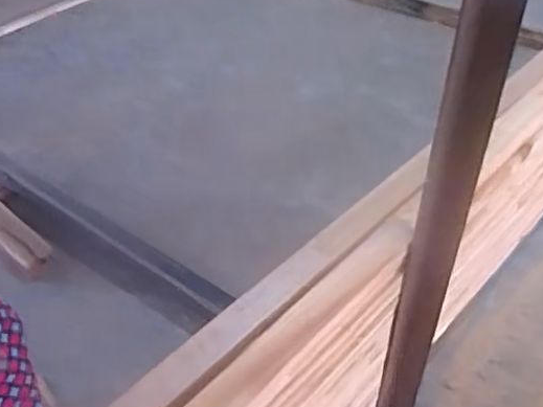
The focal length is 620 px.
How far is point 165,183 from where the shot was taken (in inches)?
65.43

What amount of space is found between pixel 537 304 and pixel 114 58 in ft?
5.421

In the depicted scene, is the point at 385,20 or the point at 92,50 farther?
the point at 385,20

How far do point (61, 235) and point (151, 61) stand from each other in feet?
3.129

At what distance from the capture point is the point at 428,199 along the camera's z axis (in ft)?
2.631

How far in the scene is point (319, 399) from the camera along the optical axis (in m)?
0.816

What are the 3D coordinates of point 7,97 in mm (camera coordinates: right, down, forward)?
(-905, -361, 2111)

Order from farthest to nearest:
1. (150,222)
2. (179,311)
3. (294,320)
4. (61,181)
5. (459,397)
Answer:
(61,181), (150,222), (179,311), (459,397), (294,320)

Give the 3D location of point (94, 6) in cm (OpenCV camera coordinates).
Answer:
(-73.3, -81.2, 257.0)

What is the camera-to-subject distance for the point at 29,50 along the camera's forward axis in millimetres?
2307

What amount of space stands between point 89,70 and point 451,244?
67.23 inches

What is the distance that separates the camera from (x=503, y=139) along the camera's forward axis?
987mm

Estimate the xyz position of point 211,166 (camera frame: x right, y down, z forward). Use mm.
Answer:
(-167, -101, 1715)

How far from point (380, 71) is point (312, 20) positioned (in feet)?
1.843

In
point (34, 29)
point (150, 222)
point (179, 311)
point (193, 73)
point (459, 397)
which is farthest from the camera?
point (34, 29)

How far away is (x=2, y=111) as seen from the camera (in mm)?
2058

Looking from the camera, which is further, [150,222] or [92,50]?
[92,50]

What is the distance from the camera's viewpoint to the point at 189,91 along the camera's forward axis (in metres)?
2.082

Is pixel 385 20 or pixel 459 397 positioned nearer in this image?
pixel 459 397

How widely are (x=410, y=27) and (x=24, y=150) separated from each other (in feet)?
4.994

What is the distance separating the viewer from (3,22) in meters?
2.452

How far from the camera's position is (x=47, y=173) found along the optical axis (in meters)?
1.730

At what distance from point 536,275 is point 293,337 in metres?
0.901
